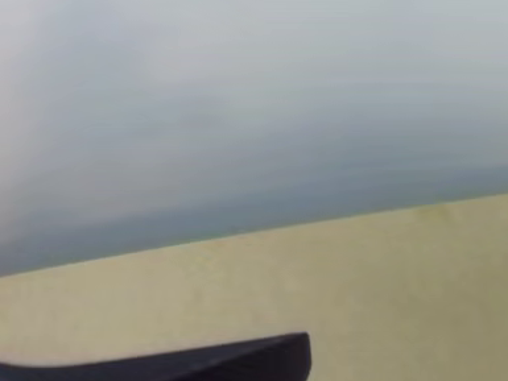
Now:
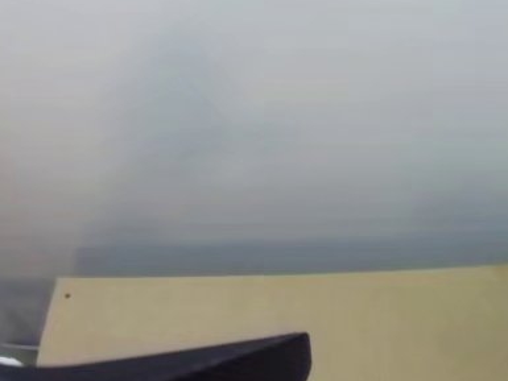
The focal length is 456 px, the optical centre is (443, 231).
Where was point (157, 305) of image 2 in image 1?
[67, 296]
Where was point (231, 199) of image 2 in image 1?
[133, 169]
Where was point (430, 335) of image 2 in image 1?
[356, 290]
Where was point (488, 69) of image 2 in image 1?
out of view
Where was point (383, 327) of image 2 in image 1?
[303, 287]
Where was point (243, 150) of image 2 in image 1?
[139, 114]
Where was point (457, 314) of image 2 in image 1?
[382, 264]
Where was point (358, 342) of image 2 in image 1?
[278, 307]
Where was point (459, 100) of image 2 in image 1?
[366, 33]
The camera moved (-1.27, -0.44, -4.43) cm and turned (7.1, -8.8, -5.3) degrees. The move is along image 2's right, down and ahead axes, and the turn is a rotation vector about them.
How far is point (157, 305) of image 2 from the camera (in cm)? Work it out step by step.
In image 1: (67, 296)
Lens distortion: too large to triangulate
Depth ~ 43.9 cm
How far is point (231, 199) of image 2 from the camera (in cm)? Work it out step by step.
In image 1: (133, 169)
Lens distortion: too large to triangulate
Depth ~ 57.2 cm
